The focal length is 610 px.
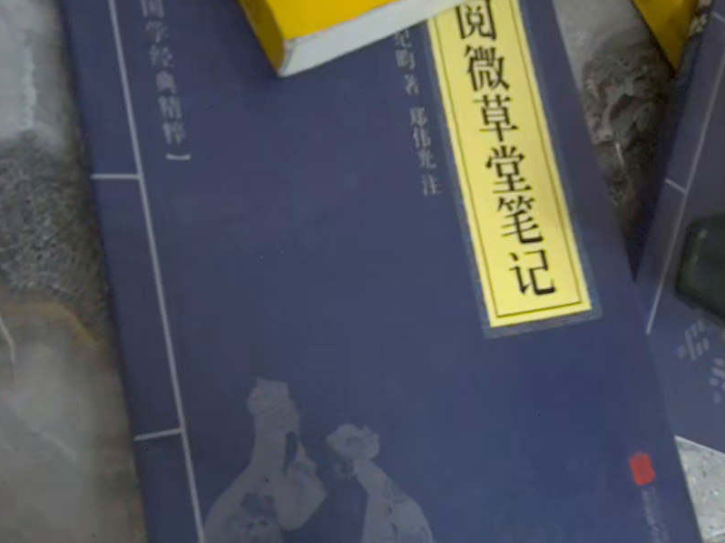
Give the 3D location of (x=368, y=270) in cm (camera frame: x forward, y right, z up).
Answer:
(14.8, 0.2, -0.1)

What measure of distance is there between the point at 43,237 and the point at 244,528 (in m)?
0.070

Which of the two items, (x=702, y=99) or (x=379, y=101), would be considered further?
(x=702, y=99)

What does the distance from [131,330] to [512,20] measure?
0.129m

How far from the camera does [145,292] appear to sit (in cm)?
12.8

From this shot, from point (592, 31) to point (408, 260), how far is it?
0.107m

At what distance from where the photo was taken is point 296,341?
0.137 m

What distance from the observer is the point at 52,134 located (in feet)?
0.447

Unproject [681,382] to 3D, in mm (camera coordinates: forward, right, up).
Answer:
(184, 99, -33)

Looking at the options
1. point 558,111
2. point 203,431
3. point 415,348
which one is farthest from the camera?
point 558,111

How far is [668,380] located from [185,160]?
0.487ft

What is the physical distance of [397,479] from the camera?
135 millimetres

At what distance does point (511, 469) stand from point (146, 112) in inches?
4.42

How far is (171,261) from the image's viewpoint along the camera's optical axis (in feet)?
0.432

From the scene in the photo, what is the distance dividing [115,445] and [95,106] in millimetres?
66

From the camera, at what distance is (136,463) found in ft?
0.389

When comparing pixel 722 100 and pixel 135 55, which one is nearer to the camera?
pixel 135 55

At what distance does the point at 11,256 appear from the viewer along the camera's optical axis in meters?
0.128

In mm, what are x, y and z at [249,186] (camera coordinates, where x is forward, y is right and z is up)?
(143, -25, 17)

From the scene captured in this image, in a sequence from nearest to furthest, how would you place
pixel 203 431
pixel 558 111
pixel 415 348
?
pixel 203 431 < pixel 415 348 < pixel 558 111

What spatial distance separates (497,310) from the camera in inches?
6.12

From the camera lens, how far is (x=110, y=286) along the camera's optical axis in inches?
4.99

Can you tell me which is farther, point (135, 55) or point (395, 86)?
point (395, 86)
